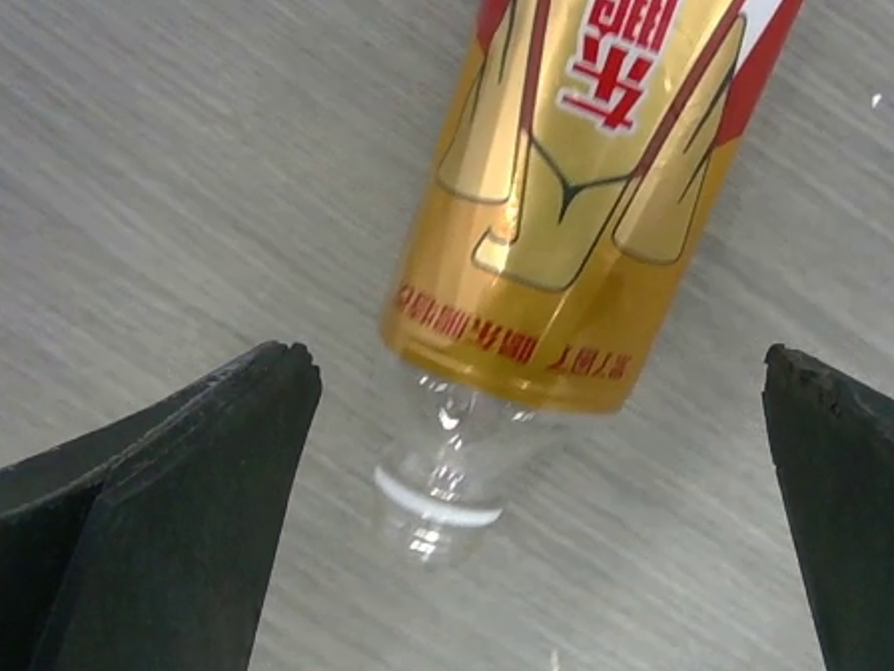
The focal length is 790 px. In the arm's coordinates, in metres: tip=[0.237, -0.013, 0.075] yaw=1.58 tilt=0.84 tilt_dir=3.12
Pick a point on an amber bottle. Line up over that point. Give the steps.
Amber bottle: at (621, 112)
Spot straight below the gripper: (534, 371)
Error right in the image ≈ 0.015 m
Error up in the image ≈ 0.048 m
Image right, in the arm's axes = (cos(yaw), sin(yaw)) = (cos(1.58), sin(1.58)) = (-0.009, 1.000)
Image up, in the arm's axes = (-sin(yaw), cos(yaw)) = (-1.000, -0.009)
Move = error right × image right + error up × image up = 0.015 × (-0.009, 1.000) + 0.048 × (-1.000, -0.009) = (-0.048, 0.015) m
Target = tip + move = (0.237, -0.013) + (-0.048, 0.015) = (0.189, 0.002) m
Length of the move = √((-0.048)² + 0.015²) = 0.050 m
Already lined up (within 0.02 m)? 0.050 ≥ 0.02, so no
